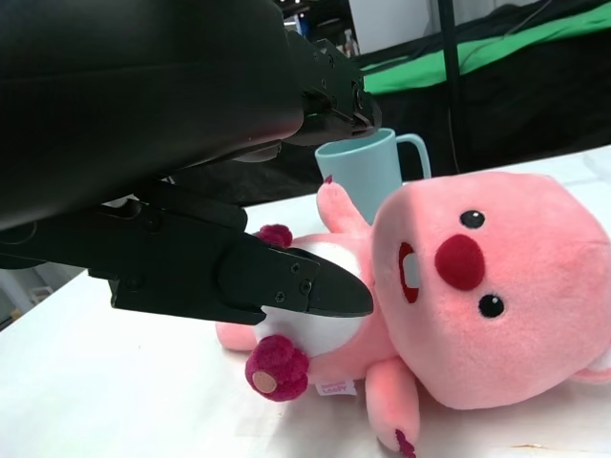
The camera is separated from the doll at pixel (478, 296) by 5.7 inches.
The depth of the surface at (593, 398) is 7.0 inches.
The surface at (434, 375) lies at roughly 6.2 inches from the camera.
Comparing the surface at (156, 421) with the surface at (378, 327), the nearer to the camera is the surface at (378, 327).
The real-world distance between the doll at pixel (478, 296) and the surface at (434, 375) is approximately 1.5 inches.
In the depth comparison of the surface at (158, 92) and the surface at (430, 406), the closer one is the surface at (158, 92).
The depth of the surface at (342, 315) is 5.4 inches.
